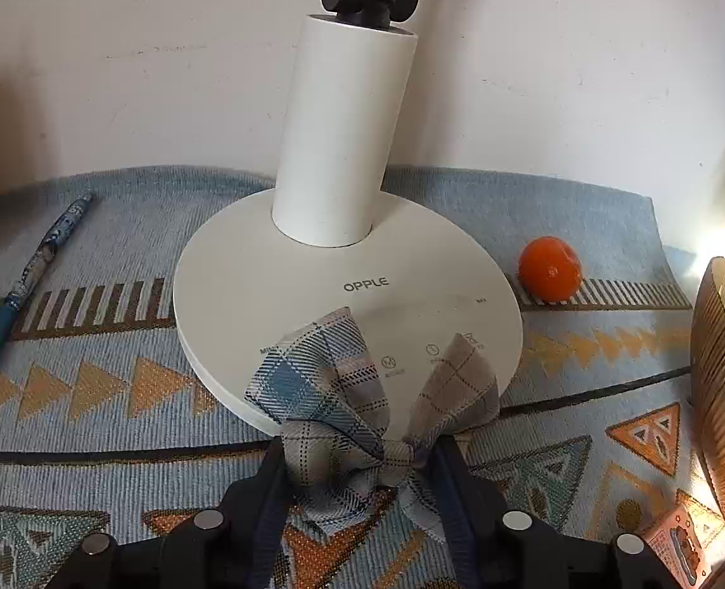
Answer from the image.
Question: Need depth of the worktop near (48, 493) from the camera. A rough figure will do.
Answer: 4 in

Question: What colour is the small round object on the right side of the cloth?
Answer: Orange

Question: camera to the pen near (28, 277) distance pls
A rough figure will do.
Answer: 6 in

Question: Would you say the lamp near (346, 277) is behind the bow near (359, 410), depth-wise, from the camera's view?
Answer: yes

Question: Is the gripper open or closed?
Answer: The gripper is open.

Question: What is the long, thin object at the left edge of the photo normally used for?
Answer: Writing

